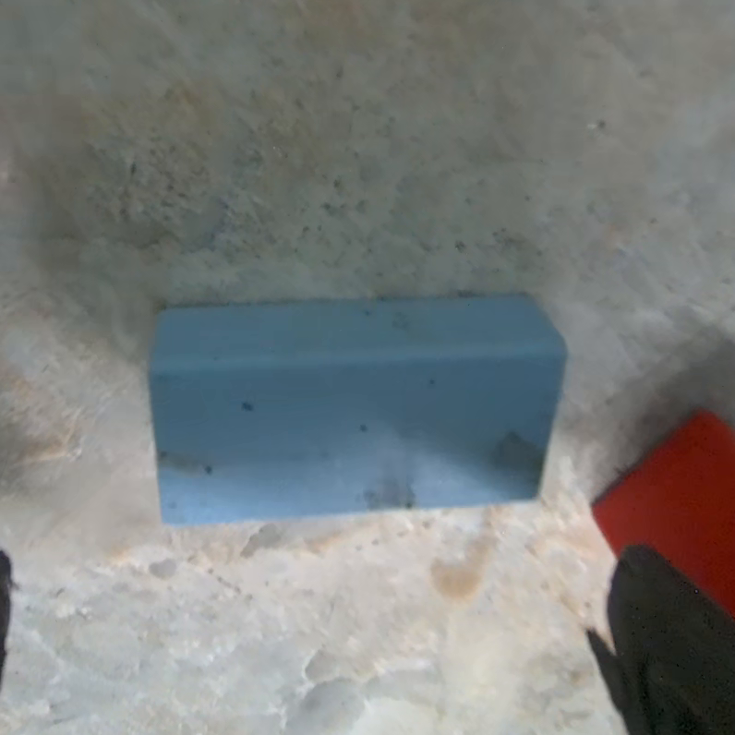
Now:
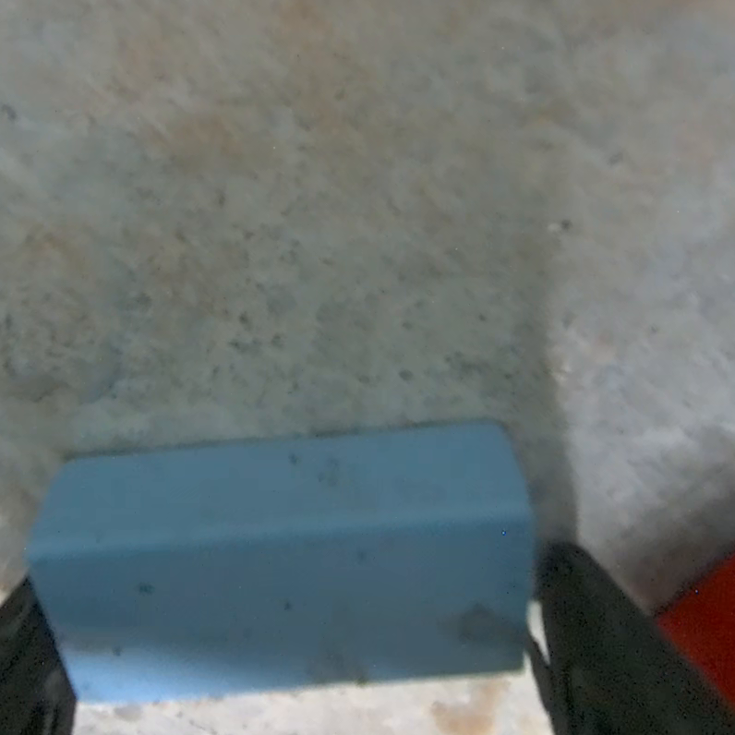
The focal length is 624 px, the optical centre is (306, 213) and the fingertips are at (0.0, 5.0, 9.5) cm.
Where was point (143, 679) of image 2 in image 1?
[224, 499]
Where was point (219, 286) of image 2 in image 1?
[322, 152]
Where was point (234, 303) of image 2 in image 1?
[332, 168]
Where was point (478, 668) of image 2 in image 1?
[502, 496]
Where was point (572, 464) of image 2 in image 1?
[577, 336]
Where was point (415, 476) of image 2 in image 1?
[469, 321]
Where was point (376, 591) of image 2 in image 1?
[433, 409]
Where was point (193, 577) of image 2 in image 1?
[286, 391]
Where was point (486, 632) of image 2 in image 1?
[515, 458]
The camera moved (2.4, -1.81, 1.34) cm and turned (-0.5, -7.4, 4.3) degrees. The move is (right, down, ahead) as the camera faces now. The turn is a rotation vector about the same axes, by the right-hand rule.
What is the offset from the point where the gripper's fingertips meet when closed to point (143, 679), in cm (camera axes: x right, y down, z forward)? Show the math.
In image 1: (224, 499)
Lens distortion: small
Without the rotation = (224, 499) rotated by (0.5, 7.4, -4.3) degrees = (326, 493)
Shift in y = 493 - 679 = -186 px
Pixels from centre = 493 - 213 = 280 px
Depth = (focal length * move down - pixels from centre * move ahead) / shift = (624 * (-1.81) - 280 * 1.34) / (-186) = (-1129.44 - 375.2) / (-186) = -1504.64 / (-186) = 8.1 cm
Right of the camera: about -2.1 cm
Down from the camera: about 5.6 cm
From the fingertips = (right, down, depth) - fingertips = (-2.1, 5.6, 8.1) - (0.0, 5.0, 9.5) = (-2.1, 0.6, -1.4) cm
Is that point where the fingertips would close? maybe
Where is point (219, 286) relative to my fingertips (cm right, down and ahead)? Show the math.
In image 1: (322, 152)
Lens distortion: small
Without the rotation = (322, 152) rotated by (0.5, 7.4, -4.3) degrees = (398, 142)
Shift in x = 398 - 219 = 179 px
Pixels from centre = 398 - 306 = 92 px
Depth = (focal length * move right - pixels from centre * move ahead) / shift = (624 * 2.4 - 92 * 1.34) / 179 = (1497.6 - 123.28) / 179 = 1374.32 / 179 = 7.7 cm
Right of the camera = (x - centre x) * depth / focal length = (219 - 306) * 7.7 / 624 = -1.1 cm
Down from the camera = (y - centre y) * depth / focal length = (286 - 213) * 7.7 / 624 = 0.9 cm
From the fingertips = (right, down, depth) - fingertips = (-1.1, 0.9, 7.7) - (0.0, 5.0, 9.5) = (-1.1, -4.1, -1.8) cm
Is that point where the fingertips would close? no
